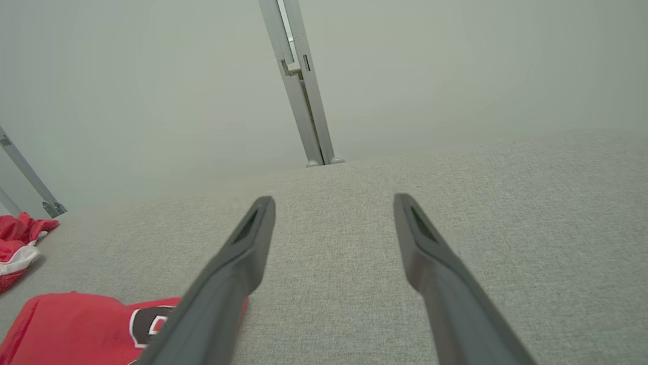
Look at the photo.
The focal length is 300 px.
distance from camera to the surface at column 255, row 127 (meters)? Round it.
Looks like 0.79 m.
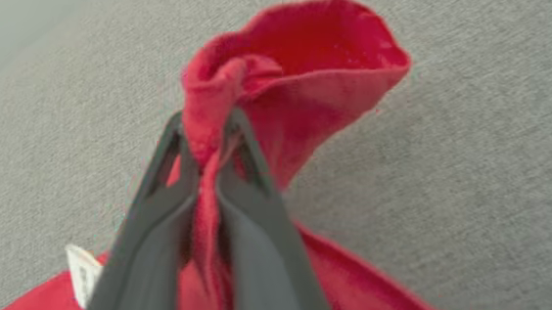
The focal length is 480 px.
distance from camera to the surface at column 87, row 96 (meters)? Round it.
Looks like 0.32 m.
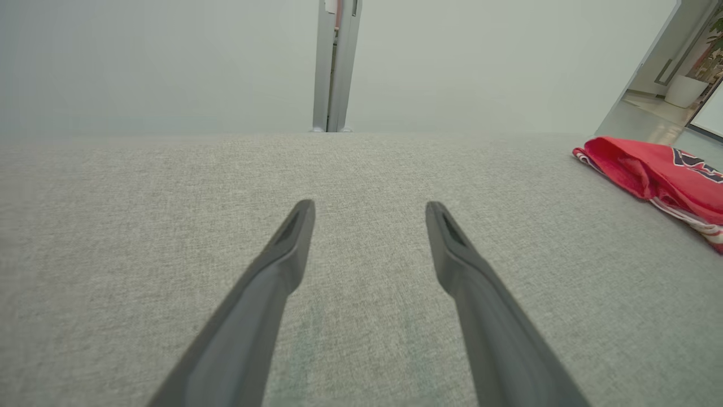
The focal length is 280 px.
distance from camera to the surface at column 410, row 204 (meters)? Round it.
Looks like 0.22 m.
